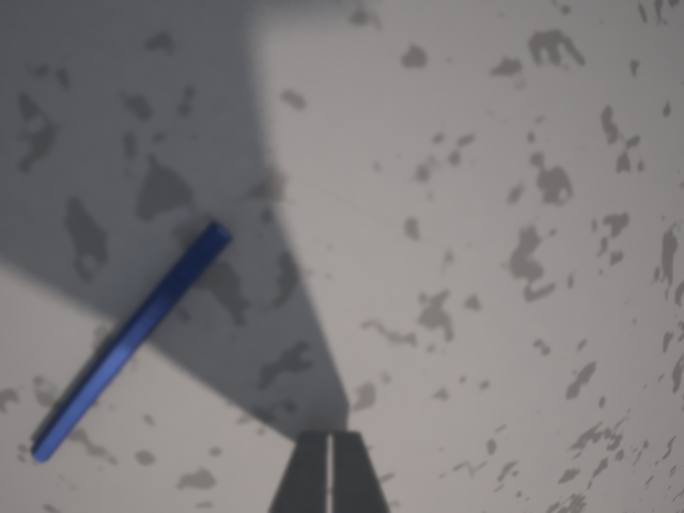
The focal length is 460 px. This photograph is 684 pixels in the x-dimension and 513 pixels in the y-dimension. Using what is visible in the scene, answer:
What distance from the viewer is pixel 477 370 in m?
0.104

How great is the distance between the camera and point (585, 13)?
0.086 metres

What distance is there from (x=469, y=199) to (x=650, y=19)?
0.076 metres

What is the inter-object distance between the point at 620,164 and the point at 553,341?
0.159 ft

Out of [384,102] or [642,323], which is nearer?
[384,102]

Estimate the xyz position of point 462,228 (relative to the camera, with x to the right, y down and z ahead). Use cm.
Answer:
(2.5, -0.6, 9.2)

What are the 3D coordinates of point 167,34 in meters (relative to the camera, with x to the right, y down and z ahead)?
(-0.029, -0.037, 0.066)

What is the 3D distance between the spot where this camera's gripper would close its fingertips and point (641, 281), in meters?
0.098

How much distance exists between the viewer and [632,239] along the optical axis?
4.26 inches

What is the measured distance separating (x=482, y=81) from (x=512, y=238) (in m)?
0.034

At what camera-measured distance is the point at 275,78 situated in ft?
0.241

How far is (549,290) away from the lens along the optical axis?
0.340 feet

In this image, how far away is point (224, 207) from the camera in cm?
7.8

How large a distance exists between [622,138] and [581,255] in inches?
1.25

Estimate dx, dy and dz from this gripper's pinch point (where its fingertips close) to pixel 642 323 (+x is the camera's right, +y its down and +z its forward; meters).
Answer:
(0.095, -0.020, 0.026)

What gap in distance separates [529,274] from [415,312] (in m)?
0.030

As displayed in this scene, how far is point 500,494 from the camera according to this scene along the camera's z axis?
0.404ft

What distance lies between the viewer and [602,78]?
9.2cm

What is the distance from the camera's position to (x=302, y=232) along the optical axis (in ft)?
0.271

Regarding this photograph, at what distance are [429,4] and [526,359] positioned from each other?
85 mm

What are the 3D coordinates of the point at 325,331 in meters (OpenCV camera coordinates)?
(-0.003, 0.015, 0.090)
